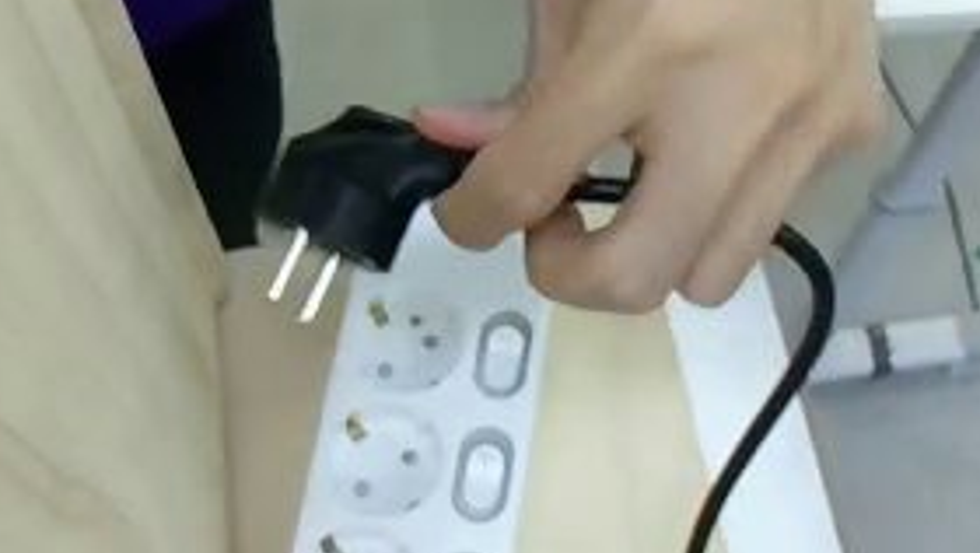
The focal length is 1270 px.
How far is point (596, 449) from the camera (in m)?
0.44
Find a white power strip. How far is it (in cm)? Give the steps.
Position in the image: (414, 491)
Endpoints: (313, 451), (520, 485)
Span in the image = sqrt((520 - 313)**2 + (485 - 451)**2) = 210 px
True span ~ 6.7 cm
Depth = focal length * true span / span in the image = 1270 * 6.7 / 210 = 40.5 cm
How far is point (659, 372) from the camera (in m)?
0.46
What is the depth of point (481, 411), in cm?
40.8
